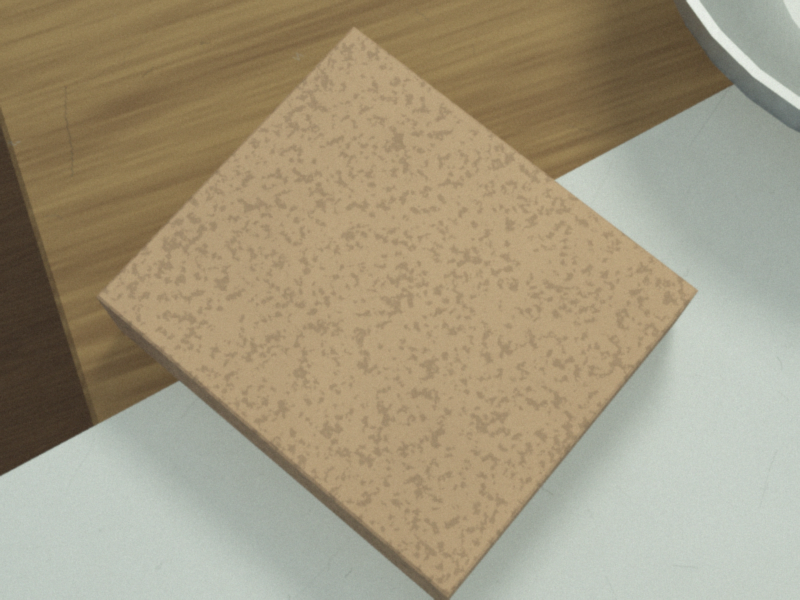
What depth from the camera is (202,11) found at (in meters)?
0.446

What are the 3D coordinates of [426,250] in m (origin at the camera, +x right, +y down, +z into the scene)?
(0.008, -0.014, 0.384)

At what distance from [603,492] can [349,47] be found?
0.499 ft

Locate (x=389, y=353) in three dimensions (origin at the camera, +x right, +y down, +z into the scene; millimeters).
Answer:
(-3, 15, 375)

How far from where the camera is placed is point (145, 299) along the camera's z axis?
0.379 metres

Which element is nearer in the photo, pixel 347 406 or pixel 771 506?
pixel 347 406

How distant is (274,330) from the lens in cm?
37.7

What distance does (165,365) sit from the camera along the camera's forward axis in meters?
0.400

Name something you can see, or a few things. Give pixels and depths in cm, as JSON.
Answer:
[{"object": "box", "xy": [397, 310], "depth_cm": 37.8}]

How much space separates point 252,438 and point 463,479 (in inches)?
2.56

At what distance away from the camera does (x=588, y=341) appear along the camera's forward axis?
1.234ft

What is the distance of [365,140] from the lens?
393mm

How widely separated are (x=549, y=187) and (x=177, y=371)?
11.9cm

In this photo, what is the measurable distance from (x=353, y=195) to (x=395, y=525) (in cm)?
9.5

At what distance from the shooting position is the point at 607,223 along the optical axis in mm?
386

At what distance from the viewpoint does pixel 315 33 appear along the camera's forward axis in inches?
17.48

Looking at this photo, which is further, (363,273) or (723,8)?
(723,8)

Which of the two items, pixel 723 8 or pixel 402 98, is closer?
pixel 402 98
